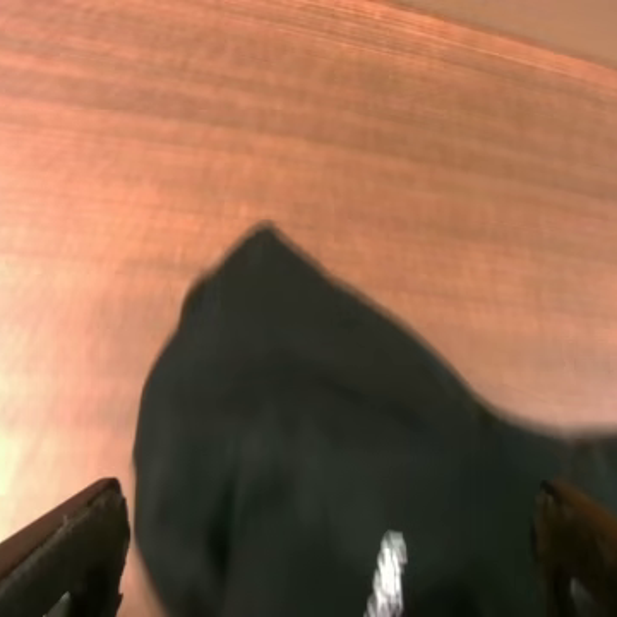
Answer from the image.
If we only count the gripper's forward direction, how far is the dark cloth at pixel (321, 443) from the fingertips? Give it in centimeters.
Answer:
roughly 11.0 centimeters
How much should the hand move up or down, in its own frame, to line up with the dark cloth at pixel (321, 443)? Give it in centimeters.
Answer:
7.7 centimeters down
